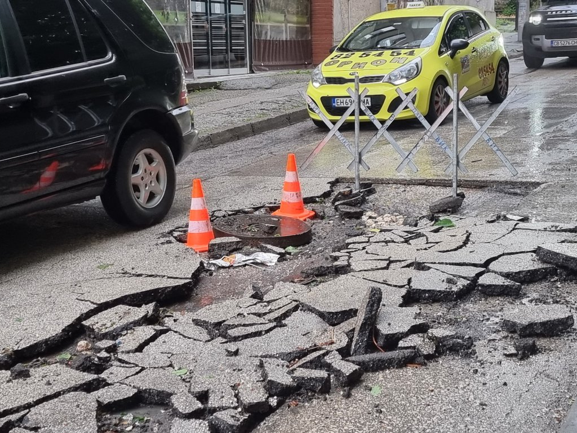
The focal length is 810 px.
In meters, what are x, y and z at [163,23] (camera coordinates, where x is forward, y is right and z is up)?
(17.09, -2.62, 4.05)

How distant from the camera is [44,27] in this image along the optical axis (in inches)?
234

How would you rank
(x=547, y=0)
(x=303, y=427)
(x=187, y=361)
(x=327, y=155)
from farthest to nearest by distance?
(x=547, y=0)
(x=327, y=155)
(x=187, y=361)
(x=303, y=427)

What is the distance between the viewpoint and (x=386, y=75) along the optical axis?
11.2m

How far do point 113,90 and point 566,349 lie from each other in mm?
3928

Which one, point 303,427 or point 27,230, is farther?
point 27,230

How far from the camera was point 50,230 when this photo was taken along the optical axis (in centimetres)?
675

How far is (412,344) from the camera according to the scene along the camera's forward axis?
13.1 feet

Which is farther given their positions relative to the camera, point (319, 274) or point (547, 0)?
point (547, 0)

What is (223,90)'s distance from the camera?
55.5ft

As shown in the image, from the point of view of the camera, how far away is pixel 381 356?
12.6 ft

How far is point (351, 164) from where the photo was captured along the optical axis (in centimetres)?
881

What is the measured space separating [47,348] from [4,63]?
2312 millimetres

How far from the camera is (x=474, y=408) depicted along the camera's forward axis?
343 centimetres

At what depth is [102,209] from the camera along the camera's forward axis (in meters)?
7.49

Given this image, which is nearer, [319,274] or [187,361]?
[187,361]

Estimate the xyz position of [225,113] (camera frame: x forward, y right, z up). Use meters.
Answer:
(13.31, -1.04, 1.69)

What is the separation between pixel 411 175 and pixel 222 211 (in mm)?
2154

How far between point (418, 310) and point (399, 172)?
153 inches

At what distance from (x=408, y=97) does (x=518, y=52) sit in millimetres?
19026

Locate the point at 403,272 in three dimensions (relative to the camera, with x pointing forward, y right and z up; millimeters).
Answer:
(5099, 727, -355)

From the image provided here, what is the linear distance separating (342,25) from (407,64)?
12.7 meters

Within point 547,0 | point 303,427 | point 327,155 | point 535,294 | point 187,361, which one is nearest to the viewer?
point 303,427
